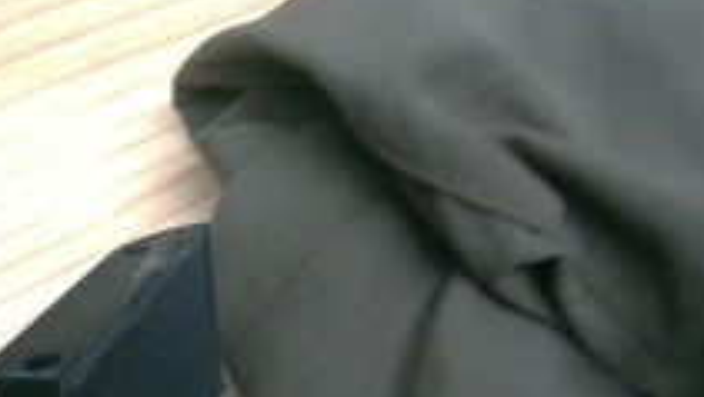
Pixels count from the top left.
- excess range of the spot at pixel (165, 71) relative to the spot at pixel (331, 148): 5 cm.
